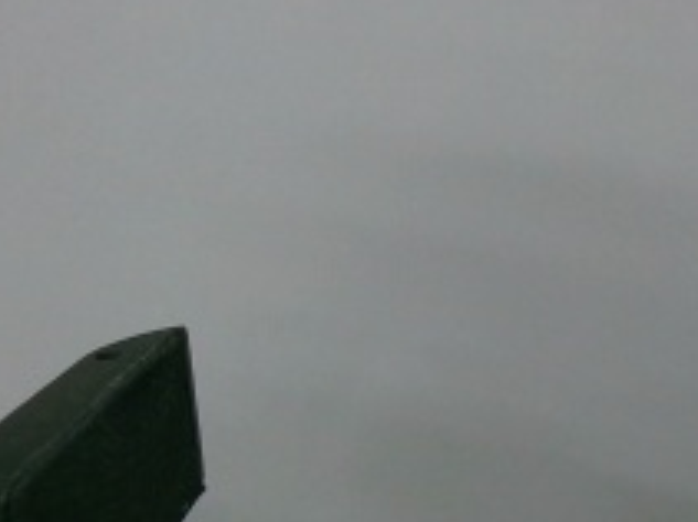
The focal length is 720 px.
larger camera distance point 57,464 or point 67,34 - Point 67,34
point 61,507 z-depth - 6.8cm
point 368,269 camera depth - 15.7cm
